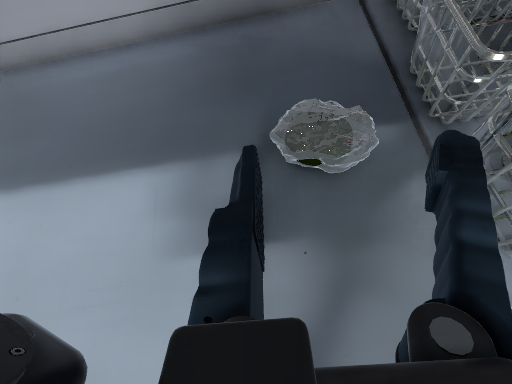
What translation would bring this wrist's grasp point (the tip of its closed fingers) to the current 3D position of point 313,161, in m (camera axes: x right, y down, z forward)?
(0.044, -0.003, 0.006)

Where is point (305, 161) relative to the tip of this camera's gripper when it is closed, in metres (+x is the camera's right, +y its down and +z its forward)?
(0.038, -0.003, 0.010)

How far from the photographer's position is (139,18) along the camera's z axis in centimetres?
31.0

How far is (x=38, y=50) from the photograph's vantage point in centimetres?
33.2

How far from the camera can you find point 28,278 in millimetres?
222

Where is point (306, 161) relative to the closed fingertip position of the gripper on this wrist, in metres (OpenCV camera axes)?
(0.039, -0.003, 0.009)

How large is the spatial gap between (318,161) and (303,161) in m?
0.013

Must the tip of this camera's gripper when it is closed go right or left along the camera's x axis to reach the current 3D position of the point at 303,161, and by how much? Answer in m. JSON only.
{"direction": "right", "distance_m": 0.037}

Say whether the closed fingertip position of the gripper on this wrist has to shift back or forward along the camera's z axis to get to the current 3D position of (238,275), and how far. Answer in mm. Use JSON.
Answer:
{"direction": "back", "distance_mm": 103}

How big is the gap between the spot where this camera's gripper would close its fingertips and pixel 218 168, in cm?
5.3

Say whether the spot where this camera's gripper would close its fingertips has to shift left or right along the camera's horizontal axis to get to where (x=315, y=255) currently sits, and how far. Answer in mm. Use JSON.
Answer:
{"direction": "right", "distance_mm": 43}

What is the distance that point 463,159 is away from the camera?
0.457ft

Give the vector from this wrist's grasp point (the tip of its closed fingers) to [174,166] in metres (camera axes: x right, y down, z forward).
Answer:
(-0.083, -0.002, 0.045)

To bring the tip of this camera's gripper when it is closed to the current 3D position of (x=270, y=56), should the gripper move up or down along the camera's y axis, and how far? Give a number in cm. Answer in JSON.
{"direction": "up", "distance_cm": 13.1}

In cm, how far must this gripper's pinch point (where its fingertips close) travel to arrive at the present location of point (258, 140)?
5.1

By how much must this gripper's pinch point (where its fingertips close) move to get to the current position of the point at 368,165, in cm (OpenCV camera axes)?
(9.4, 0.0, 1.6)

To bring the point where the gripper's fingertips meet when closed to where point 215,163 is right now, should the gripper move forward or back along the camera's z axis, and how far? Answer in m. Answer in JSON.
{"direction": "forward", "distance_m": 0.039}

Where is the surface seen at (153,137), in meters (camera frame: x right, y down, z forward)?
(-0.107, -0.057, 0.265)
